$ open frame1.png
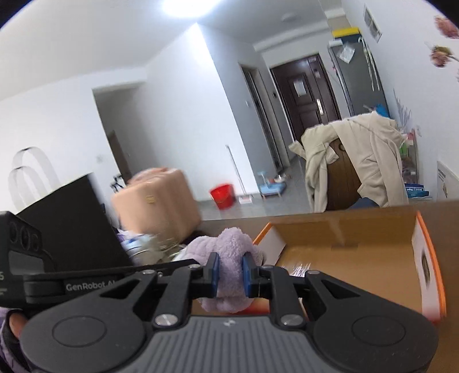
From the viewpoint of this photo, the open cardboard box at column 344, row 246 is 0.4 metres away.
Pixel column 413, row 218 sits 0.3 metres from the camera.
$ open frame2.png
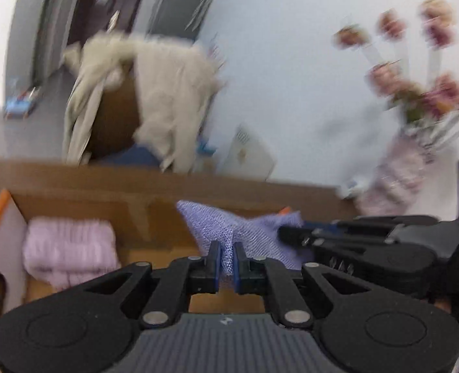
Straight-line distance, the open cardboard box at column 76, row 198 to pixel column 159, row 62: 0.7 metres.
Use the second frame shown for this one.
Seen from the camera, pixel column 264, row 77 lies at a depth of 1.2 metres.
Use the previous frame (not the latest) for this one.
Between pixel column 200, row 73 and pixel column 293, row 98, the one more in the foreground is pixel column 200, row 73.
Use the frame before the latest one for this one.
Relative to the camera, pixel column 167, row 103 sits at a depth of 3.0 metres.
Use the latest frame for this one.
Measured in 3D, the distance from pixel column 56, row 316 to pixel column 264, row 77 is 1.3 metres.
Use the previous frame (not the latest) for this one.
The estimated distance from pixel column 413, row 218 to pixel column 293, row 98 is 4.5 metres.
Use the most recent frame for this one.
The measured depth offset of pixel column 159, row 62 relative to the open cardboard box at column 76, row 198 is 0.5 metres.
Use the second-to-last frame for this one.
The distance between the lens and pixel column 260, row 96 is 3.6 metres.
